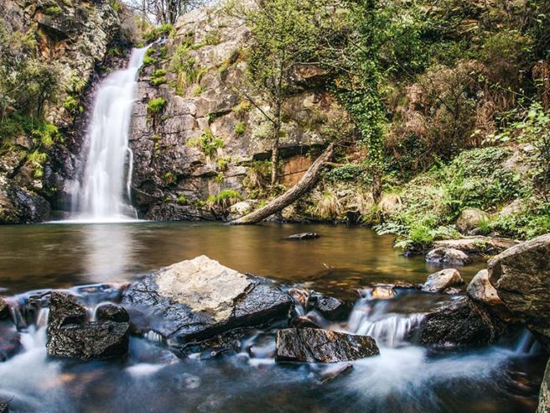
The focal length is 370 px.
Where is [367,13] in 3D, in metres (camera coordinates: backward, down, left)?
(-11.62, -5.70, -2.72)

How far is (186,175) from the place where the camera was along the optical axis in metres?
15.9

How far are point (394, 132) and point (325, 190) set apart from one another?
9.43 feet

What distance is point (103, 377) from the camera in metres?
3.03

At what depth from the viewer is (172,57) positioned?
2024cm

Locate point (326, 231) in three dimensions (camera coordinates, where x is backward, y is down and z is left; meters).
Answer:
(-10.80, 0.74, -1.46)

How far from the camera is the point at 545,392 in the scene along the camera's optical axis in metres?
2.02

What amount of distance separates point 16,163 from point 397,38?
14760 mm

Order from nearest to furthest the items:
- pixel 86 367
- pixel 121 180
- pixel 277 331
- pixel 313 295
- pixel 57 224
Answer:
1. pixel 86 367
2. pixel 277 331
3. pixel 313 295
4. pixel 57 224
5. pixel 121 180

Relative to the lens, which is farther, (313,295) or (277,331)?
(313,295)

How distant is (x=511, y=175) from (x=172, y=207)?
476 inches

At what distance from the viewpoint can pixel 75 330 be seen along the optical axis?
3.40m

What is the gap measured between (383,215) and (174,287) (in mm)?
8123

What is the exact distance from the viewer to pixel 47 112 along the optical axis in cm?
1701

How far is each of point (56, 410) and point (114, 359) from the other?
67cm

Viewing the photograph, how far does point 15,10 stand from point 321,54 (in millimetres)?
16675

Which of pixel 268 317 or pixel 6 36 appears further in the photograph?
pixel 6 36

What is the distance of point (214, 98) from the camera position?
17.1 metres

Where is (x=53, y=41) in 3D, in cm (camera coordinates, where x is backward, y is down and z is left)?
(-2075, -919, 1248)

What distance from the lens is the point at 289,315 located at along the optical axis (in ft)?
13.5

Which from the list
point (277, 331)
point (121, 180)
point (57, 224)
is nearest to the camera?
point (277, 331)

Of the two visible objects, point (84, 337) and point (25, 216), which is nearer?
point (84, 337)

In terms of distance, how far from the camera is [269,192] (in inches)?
568
